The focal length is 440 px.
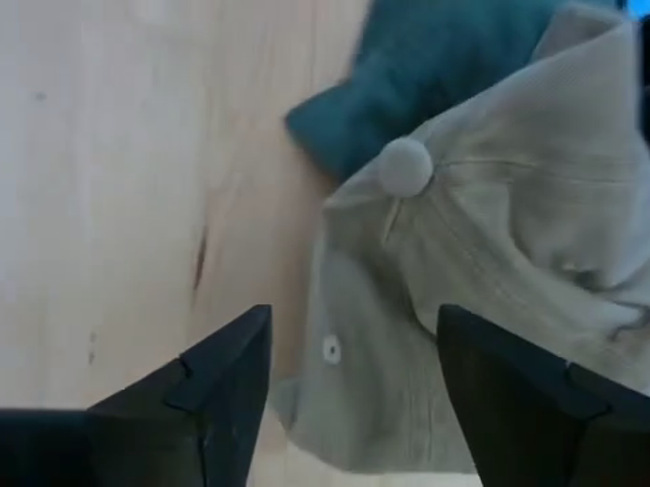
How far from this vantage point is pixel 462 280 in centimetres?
14.0

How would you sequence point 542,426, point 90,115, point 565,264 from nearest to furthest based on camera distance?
point 542,426
point 565,264
point 90,115

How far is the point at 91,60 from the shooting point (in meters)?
0.162

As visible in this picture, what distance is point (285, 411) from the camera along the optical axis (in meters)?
0.173

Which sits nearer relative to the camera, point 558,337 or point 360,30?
point 558,337

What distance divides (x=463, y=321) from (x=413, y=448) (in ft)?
0.271

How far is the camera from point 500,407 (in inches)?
3.06

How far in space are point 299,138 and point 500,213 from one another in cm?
9.9

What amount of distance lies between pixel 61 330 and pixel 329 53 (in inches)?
6.55

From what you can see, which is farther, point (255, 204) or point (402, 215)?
point (255, 204)

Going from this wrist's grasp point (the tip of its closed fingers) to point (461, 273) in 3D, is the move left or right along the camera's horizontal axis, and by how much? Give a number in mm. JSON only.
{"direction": "right", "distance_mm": 38}

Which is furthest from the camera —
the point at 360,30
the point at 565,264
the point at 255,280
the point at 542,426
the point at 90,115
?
the point at 360,30

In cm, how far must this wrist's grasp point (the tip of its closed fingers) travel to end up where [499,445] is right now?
4.4

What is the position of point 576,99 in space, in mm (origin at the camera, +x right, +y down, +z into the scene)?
(67, -39, 121)

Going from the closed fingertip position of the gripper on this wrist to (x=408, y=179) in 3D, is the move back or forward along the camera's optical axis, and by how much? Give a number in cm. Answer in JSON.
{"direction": "forward", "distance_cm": 2.3}

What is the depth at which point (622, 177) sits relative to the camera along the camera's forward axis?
12.8 centimetres

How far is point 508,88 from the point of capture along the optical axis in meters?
0.125

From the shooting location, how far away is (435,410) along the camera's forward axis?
152 mm

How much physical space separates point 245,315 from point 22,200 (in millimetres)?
110

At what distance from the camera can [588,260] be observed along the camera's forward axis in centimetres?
14.0

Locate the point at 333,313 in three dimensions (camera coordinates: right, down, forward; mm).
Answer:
(3, 24, 153)

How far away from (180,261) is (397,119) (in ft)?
0.361

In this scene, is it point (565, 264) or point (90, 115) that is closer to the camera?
point (565, 264)

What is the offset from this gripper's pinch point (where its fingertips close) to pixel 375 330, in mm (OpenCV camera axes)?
(13, 10, 43)

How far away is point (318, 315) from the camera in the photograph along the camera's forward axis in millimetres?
153

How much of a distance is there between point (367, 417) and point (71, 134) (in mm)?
150

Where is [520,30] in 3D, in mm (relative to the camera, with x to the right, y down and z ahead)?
(83, -91, 191)
